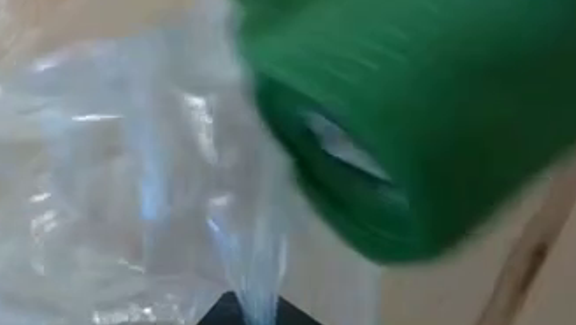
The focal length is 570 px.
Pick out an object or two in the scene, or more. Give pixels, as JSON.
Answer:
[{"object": "clear plastic bag", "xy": [64, 231]}]

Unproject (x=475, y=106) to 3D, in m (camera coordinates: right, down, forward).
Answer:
(0.027, -0.008, 0.091)

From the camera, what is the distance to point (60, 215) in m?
0.195

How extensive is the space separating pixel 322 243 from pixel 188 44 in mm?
102

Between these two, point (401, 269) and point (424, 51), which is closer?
point (424, 51)

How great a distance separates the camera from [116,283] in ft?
0.602

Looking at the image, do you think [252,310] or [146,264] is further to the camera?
[146,264]

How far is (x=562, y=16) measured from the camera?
3.90 inches

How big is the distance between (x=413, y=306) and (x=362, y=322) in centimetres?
1.7

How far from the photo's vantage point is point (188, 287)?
184 millimetres

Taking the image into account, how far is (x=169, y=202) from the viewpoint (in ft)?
0.650

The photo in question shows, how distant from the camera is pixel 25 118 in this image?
0.711 feet

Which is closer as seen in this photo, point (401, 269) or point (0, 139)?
point (401, 269)

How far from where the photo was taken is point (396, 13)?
0.308 feet

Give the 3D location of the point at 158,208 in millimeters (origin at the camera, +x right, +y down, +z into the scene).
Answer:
(-46, 16, 197)

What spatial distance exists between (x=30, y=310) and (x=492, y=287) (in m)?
0.150

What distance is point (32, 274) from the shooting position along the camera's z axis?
7.23 inches
